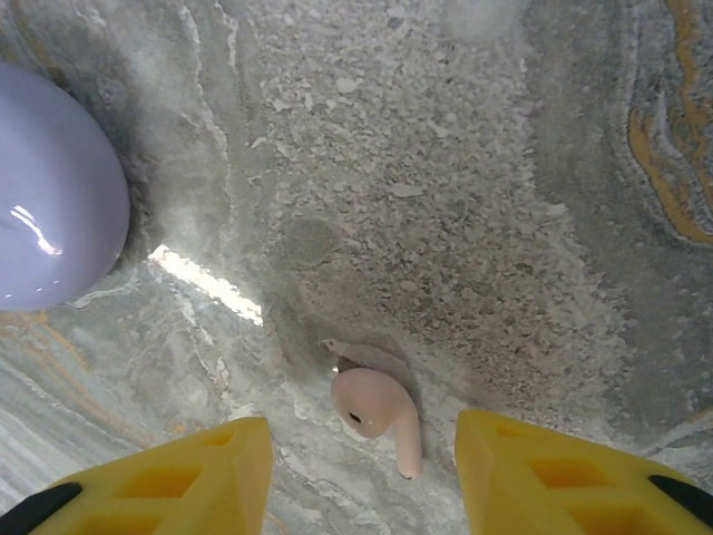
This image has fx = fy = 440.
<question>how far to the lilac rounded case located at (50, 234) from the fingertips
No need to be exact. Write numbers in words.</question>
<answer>seventy-three millimetres</answer>
